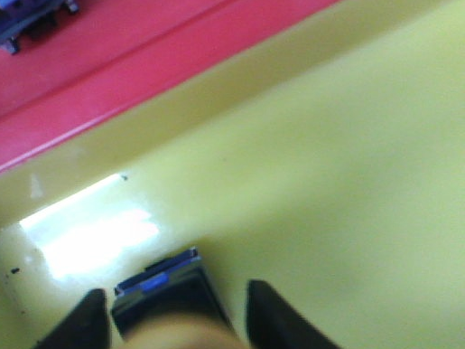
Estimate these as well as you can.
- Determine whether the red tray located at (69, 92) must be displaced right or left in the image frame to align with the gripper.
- right
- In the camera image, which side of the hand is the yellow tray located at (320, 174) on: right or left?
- right
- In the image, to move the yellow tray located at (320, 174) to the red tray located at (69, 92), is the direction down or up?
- up
